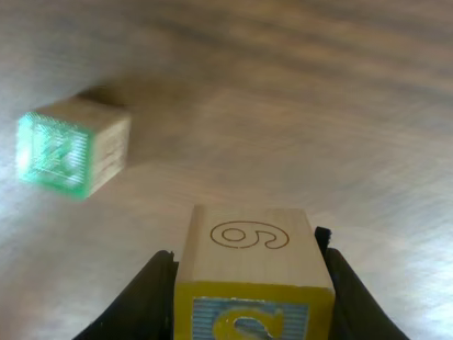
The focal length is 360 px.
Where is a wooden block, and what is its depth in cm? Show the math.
Location: (255, 290)
Edges: (178, 273), (327, 273)
Apparent span = 327 − 178 = 149 px
Real span ≈ 3.0 cm
Distance from the camera = focal length × real span / apparent span = 360 × 3.0 / 149 = 7.2 cm
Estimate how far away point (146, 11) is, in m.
0.14
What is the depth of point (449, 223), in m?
0.15
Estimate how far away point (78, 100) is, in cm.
16.1
